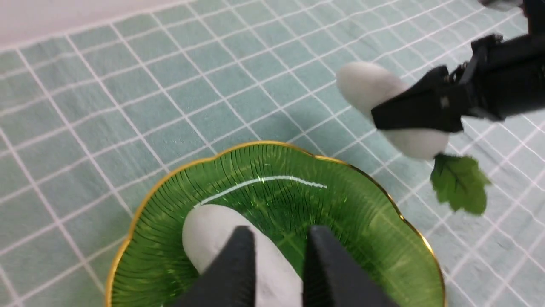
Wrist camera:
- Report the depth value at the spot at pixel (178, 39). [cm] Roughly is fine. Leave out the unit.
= 47
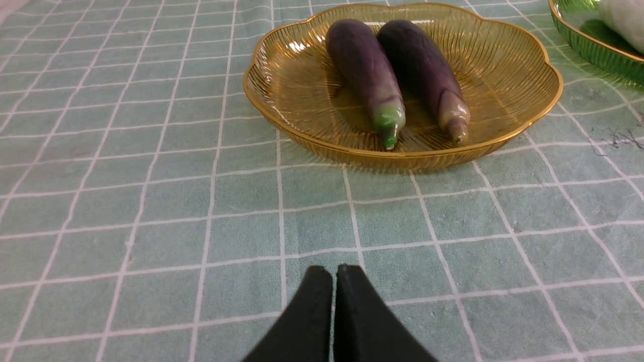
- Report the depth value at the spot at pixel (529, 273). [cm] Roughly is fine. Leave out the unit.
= 26
